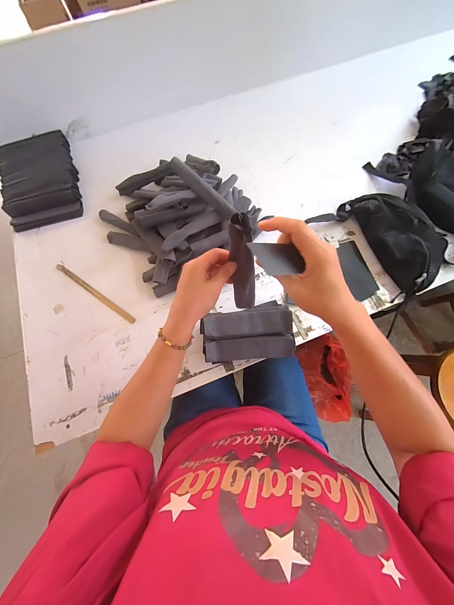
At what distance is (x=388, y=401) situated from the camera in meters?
0.289

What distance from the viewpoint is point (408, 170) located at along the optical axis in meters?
0.651

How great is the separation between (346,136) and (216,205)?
0.556 meters

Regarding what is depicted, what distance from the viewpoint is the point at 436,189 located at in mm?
612

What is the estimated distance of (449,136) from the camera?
63.5 centimetres

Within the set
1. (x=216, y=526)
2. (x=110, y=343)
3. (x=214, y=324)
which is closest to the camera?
(x=216, y=526)

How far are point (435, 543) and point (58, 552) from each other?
1.089 feet

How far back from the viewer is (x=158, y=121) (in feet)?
2.581

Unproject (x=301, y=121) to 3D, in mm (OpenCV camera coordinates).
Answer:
(251, -615, 757)

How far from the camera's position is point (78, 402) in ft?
1.685

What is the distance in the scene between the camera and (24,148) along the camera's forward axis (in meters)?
0.682

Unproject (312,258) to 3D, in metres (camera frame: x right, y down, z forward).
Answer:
(0.090, -0.047, 0.240)

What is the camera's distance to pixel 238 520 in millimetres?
224

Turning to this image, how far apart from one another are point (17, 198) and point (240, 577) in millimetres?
886

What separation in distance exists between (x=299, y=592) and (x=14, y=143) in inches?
44.31

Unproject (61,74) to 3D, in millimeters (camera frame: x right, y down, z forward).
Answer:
(-463, -640, 622)

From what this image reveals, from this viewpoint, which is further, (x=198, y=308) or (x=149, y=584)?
(x=198, y=308)

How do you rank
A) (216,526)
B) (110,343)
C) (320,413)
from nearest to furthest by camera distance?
(216,526) < (110,343) < (320,413)

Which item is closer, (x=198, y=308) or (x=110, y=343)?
(x=198, y=308)

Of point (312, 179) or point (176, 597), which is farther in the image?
point (312, 179)

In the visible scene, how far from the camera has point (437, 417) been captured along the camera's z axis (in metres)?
0.281

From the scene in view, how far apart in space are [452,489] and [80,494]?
0.391 m

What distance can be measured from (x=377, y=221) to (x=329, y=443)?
3.567 ft
